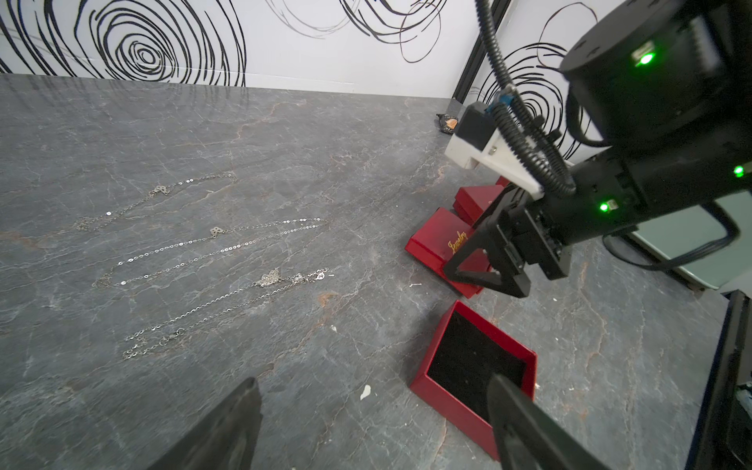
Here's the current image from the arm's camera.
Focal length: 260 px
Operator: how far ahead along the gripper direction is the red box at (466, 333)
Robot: 11.1 cm.
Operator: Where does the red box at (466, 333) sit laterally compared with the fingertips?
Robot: Right 8.3 cm.
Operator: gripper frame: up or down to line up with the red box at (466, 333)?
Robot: Down.
